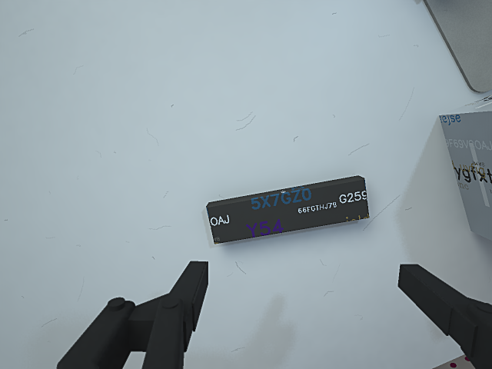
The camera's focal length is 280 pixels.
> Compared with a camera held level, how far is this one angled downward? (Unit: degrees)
79
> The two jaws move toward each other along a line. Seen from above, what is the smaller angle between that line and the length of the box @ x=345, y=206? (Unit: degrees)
11
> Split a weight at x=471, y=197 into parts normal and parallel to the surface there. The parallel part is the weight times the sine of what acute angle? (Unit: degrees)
90
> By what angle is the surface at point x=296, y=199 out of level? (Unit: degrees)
0
